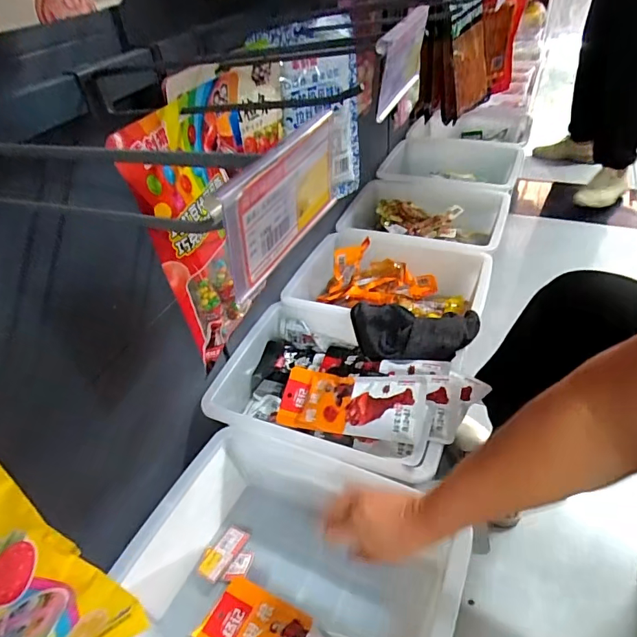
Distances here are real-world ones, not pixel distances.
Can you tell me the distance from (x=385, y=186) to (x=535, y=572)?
877 millimetres

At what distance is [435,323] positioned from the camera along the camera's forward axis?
0.699m

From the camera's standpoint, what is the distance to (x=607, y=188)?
4.461 ft

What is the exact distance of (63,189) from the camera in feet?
1.370

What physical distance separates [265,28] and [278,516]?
65.2cm

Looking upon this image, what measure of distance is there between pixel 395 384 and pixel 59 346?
16.73 inches

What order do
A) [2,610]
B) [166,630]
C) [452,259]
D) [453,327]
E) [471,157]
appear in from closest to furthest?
[2,610] < [166,630] < [453,327] < [452,259] < [471,157]

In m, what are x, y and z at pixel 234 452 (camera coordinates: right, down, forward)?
(-0.121, 0.192, 0.638)

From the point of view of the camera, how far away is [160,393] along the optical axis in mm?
622

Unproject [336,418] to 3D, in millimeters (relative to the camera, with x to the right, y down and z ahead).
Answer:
(26, 144, 637)

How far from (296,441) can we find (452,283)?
51.8cm

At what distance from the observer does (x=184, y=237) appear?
0.380 metres

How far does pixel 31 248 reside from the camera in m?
0.436

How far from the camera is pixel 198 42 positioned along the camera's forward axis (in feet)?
1.640

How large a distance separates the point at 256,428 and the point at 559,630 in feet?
1.649

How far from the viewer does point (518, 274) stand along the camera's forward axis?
4.710ft

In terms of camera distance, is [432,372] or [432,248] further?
[432,248]

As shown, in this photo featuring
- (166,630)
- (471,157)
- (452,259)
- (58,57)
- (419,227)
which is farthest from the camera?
(471,157)

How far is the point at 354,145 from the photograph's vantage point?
73.5 centimetres

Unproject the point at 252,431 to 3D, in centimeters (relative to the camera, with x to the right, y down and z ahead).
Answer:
(-9.4, 16.1, 63.2)

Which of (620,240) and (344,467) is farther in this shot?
(620,240)

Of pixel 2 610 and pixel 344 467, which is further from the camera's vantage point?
pixel 344 467

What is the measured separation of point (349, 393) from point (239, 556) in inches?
10.39
